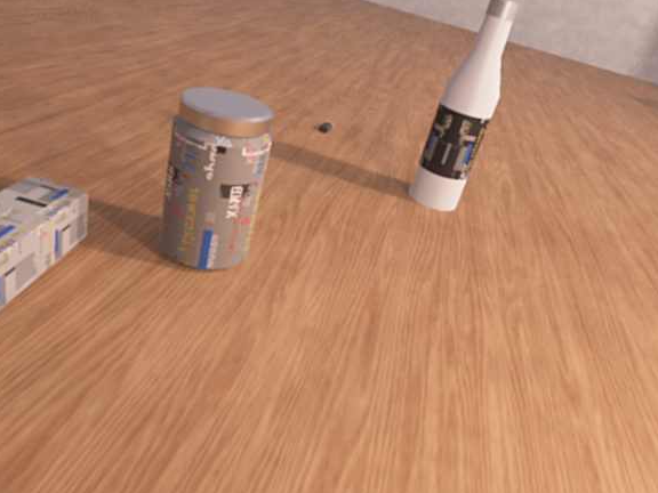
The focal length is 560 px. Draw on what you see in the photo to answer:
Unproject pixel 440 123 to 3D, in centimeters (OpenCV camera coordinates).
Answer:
(12.5, -13.8, 63.2)

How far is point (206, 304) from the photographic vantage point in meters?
0.398

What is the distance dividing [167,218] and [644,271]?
547 millimetres

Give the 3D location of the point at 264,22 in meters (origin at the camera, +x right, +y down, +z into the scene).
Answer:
(-0.182, -0.632, 1.586)

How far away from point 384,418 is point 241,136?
207 millimetres

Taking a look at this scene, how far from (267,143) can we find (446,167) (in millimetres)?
296

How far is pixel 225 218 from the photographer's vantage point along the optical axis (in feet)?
1.341

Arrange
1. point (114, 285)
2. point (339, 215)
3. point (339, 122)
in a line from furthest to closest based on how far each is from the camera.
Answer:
point (339, 122), point (339, 215), point (114, 285)

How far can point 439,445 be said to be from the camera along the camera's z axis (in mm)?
335

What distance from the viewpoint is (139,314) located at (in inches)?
14.60

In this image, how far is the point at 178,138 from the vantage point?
1.273 ft

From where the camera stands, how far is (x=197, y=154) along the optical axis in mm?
384

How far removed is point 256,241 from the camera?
49.4 centimetres

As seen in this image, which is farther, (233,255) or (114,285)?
(233,255)

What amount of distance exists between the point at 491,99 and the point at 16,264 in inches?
19.06

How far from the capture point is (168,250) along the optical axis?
1.402 ft

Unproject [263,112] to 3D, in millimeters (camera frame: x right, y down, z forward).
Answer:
(-47, -96, 400)

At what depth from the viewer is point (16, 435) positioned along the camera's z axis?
0.889 feet

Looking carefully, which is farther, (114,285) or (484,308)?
(484,308)

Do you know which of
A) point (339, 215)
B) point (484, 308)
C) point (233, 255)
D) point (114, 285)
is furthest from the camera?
point (339, 215)

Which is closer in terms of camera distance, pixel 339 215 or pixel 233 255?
pixel 233 255

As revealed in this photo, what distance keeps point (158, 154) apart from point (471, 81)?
34.4cm

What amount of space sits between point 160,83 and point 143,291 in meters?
0.530
